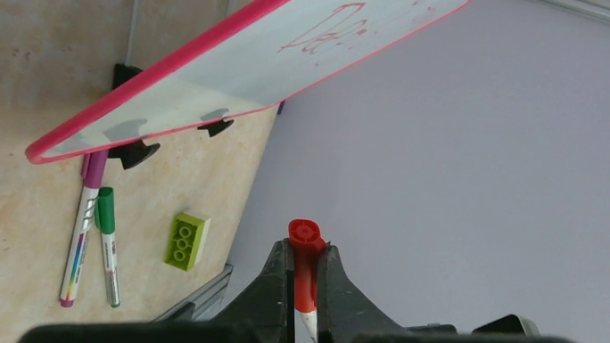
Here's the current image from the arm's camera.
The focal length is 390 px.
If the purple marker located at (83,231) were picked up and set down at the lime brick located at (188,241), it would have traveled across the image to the right.
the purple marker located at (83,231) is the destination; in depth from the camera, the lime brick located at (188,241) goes closer
